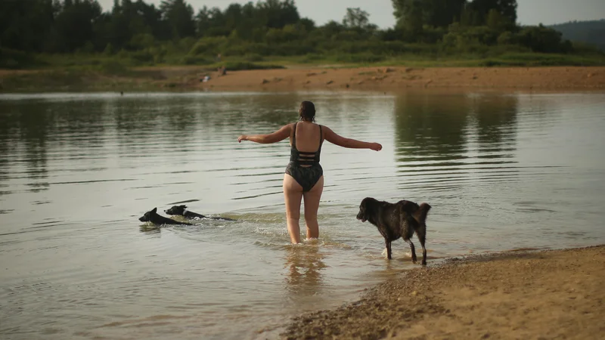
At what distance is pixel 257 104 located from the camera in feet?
114

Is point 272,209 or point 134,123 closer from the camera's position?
point 272,209

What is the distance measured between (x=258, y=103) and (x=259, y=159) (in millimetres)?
19686

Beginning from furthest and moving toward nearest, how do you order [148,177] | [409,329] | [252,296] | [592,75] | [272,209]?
[592,75]
[148,177]
[272,209]
[252,296]
[409,329]

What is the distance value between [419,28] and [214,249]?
66380mm

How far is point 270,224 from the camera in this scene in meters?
9.83

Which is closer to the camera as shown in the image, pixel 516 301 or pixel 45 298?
pixel 516 301

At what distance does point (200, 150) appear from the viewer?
18.3 meters

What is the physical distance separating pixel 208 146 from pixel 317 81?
1257 inches

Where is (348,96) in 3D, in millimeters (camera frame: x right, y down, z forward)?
(2554, -4116, 39312)

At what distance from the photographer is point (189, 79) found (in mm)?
58500

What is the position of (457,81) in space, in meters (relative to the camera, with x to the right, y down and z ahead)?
(9.78, -5.62, 44.53)

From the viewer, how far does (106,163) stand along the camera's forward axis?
53.6ft

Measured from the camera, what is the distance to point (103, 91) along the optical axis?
5562 centimetres

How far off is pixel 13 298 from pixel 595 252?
5.70m

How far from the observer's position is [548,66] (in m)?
45.8

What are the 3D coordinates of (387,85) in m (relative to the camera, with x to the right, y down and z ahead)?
(5.71, -5.71, 47.25)

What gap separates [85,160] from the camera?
16.9 m

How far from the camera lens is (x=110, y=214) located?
10.7 m

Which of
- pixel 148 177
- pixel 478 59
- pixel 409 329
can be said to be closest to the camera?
pixel 409 329

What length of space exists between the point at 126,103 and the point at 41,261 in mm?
31538

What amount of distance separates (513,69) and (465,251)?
129ft

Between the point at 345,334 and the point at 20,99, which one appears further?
the point at 20,99
